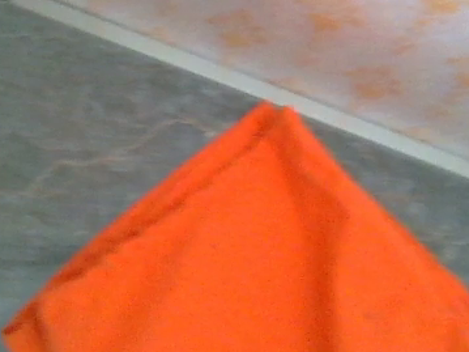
Query: how far is the shorts at pixel 271,310 away from the gripper tips
Result: 31.9 centimeters.
